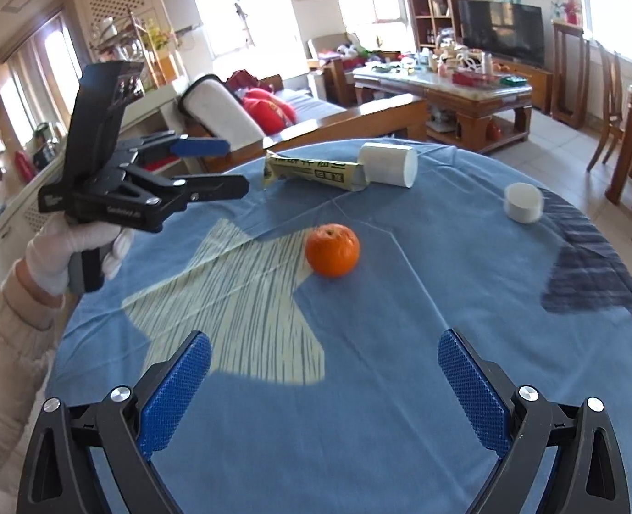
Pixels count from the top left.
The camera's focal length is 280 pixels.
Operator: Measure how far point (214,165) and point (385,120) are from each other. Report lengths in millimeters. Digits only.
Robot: 639
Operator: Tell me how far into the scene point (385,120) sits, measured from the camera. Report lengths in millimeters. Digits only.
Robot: 943
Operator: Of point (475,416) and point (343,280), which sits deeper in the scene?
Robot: point (343,280)
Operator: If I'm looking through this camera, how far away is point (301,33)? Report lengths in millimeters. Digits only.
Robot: 2746
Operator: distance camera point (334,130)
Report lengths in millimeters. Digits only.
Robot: 906
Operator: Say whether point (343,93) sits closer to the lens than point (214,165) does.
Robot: No.
